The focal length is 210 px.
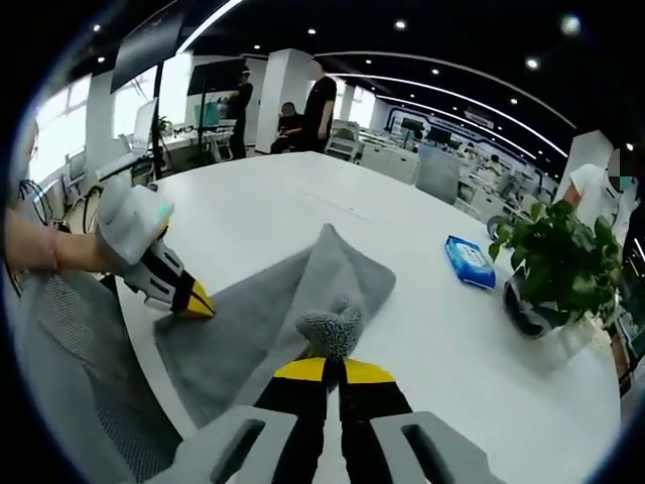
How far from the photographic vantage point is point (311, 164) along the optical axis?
94.2 cm

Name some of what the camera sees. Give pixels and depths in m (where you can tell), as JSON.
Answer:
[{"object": "person", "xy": [320, 101]}, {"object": "towel", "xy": [292, 303], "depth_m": 0.287}, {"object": "blue flat packet", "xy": [470, 259], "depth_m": 0.435}, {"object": "leafy green potted plant", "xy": [554, 262]}]

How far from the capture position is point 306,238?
0.431m

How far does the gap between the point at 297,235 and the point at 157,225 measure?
1.001 feet

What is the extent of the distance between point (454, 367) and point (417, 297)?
0.142 meters

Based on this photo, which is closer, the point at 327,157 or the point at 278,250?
the point at 278,250

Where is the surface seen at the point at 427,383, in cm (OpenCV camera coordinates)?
(12.6, 16.3, 22.0)

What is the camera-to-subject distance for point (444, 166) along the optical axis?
4.587ft

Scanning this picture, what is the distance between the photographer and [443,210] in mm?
816

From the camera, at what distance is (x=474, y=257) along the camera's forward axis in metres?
0.446

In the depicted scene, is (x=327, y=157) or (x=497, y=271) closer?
(x=497, y=271)

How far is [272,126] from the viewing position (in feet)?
10.433

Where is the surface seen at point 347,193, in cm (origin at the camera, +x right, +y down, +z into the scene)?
(5.6, -21.9, 69.8)

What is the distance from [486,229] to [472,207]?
60.18 inches

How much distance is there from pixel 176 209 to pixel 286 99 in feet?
13.032

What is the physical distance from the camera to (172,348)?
188 mm

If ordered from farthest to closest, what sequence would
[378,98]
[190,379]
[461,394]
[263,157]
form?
[378,98], [263,157], [461,394], [190,379]

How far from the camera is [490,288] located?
41.7 centimetres
